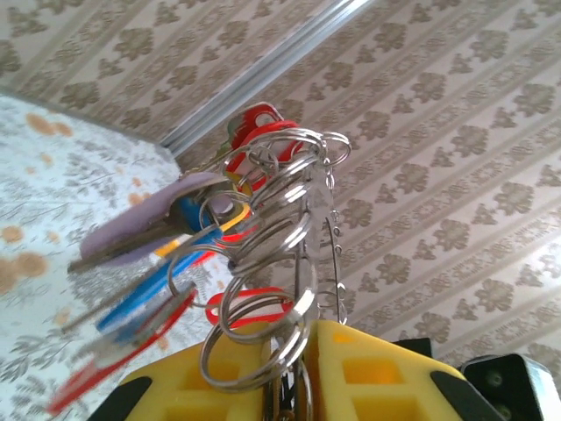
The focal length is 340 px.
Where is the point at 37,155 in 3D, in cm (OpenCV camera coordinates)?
(-33.5, -7.5, 46.0)

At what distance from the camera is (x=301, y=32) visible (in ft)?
2.53

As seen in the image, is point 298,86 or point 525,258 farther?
point 298,86

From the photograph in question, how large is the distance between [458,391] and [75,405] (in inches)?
14.99

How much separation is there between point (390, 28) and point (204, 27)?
0.40 meters

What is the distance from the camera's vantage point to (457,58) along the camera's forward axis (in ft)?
2.31

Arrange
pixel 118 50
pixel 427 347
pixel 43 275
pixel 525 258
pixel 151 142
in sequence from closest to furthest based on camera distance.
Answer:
pixel 427 347 < pixel 43 275 < pixel 118 50 < pixel 525 258 < pixel 151 142

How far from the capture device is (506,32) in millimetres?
678

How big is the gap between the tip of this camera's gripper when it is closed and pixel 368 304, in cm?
69.0

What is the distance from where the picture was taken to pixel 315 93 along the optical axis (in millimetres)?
787

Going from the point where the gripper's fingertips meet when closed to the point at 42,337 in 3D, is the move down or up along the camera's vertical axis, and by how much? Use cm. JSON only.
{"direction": "down", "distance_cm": 8.9}

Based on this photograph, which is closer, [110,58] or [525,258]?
[110,58]

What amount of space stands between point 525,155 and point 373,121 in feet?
0.99

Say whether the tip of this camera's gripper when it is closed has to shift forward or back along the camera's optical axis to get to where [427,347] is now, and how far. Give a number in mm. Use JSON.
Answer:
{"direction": "forward", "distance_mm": 146}

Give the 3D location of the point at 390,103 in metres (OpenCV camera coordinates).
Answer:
(0.232, -0.232, 0.738)

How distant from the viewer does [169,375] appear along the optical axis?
6.4 cm

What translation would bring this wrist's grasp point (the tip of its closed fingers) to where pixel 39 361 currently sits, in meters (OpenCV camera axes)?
(-0.231, 0.107, 0.224)

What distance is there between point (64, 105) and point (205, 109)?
315mm

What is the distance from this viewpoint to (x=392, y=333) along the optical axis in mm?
723

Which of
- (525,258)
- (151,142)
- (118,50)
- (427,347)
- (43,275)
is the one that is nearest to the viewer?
(427,347)

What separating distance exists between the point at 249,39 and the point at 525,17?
552 mm

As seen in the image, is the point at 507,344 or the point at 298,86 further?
the point at 298,86

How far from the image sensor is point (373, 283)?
0.74 metres

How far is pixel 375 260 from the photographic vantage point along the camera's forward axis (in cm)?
73.7

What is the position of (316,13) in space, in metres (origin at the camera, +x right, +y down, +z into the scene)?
(0.072, -0.438, 0.753)

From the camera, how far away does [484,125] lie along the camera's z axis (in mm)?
685

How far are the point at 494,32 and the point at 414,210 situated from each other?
0.39 meters
